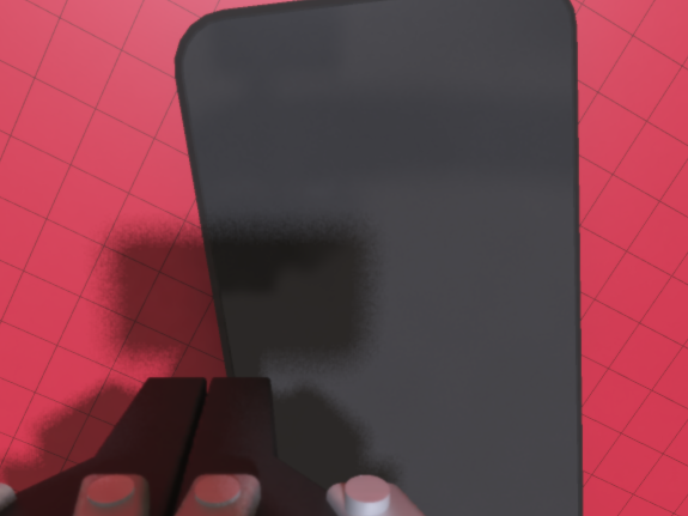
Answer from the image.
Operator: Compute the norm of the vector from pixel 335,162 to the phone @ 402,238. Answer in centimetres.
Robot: Roughly 2.1 centimeters in a straight line.
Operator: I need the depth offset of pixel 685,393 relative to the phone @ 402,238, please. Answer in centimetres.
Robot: Pixel 685,393 sits 2.6 centimeters further back.
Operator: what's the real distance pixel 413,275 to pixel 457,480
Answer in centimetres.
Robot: Best guess: 5.1 centimeters.
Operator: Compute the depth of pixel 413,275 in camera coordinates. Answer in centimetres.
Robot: I'd estimate 14.6 centimeters.
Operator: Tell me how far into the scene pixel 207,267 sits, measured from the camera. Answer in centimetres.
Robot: 15.0 centimeters, roughly.
